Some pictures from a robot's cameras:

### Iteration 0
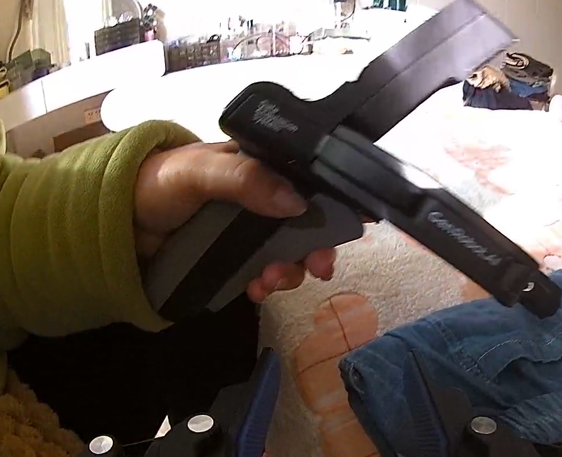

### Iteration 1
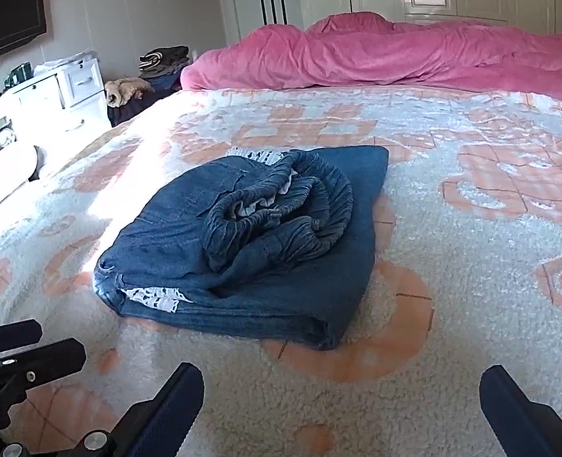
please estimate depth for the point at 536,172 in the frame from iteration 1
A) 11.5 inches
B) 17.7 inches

A

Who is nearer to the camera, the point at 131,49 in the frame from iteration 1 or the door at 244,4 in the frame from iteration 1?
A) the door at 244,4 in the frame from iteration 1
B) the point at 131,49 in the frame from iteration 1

B

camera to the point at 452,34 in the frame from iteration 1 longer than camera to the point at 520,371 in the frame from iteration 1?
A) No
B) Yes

B

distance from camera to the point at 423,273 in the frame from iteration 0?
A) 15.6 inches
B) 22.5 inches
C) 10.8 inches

C

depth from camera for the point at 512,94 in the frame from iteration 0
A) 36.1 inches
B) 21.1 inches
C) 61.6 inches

C

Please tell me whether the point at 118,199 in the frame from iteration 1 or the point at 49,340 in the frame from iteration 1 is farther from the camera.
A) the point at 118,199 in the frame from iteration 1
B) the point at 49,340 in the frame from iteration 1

A

